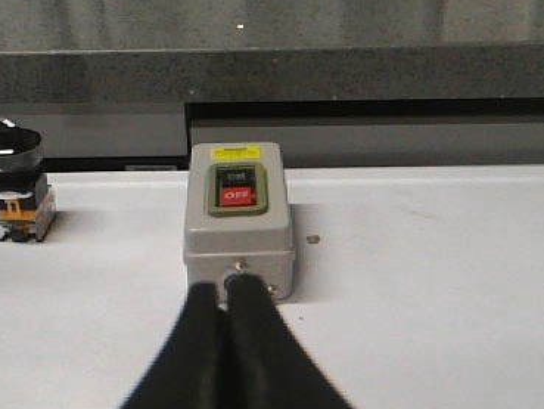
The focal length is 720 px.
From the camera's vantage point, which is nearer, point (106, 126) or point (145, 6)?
point (106, 126)

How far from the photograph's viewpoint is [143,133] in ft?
1.72

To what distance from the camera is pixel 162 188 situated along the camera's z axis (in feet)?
1.68

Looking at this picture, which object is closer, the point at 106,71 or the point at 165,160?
the point at 106,71

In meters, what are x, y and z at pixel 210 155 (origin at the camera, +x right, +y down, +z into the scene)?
(-0.038, -0.030, 0.443)

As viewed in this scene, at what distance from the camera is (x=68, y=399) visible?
345 mm

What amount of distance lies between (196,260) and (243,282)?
27.5 centimetres

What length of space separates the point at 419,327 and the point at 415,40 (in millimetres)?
201

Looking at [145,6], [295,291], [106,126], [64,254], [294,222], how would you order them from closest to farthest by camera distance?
[295,291]
[64,254]
[294,222]
[106,126]
[145,6]

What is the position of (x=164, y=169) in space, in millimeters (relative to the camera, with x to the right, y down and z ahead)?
(-81, -26, 542)

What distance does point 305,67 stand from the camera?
0.48m

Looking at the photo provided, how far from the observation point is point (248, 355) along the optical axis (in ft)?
0.29

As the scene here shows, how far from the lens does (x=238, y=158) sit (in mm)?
438

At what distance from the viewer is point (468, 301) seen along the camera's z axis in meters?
0.41

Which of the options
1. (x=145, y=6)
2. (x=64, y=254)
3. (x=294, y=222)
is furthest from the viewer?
(x=145, y=6)

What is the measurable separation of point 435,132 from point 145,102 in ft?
0.69

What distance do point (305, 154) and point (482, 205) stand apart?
5.03 inches

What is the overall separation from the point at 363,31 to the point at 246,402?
0.46 metres

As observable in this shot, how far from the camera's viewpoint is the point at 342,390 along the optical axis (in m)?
0.35

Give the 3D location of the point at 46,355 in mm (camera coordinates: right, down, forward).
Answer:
(-114, 75, 368)

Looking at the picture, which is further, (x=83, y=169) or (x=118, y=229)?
(x=83, y=169)

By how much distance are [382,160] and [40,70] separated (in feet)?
0.83

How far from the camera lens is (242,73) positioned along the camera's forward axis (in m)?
0.49
